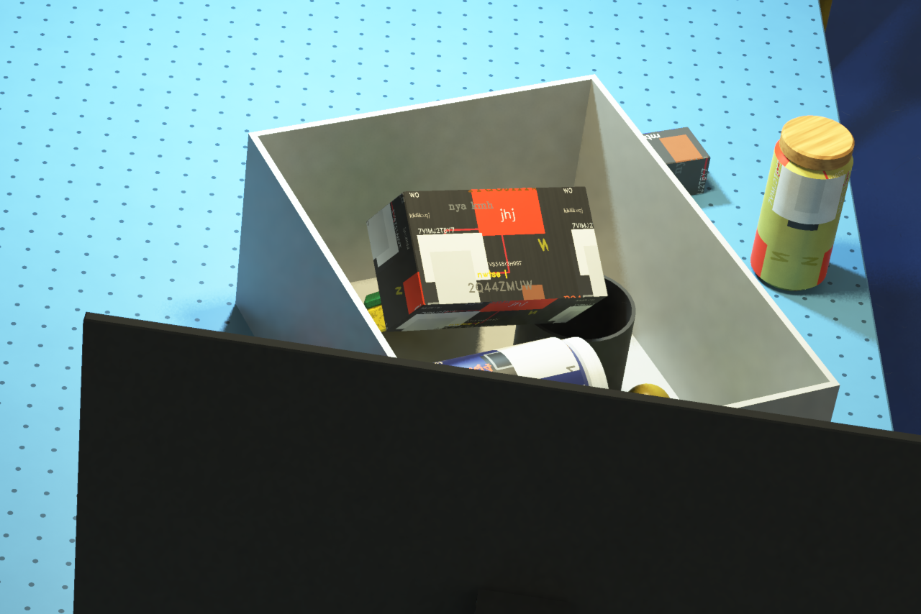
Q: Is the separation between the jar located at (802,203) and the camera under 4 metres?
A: Yes.
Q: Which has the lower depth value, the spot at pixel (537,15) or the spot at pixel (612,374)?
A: The spot at pixel (612,374).
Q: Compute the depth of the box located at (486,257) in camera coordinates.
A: Approximately 2.09 metres.
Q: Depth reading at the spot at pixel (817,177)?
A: Approximately 2.32 metres.
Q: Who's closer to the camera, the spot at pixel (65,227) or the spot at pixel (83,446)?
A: The spot at pixel (83,446).
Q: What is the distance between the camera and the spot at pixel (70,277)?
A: Approximately 2.32 metres.
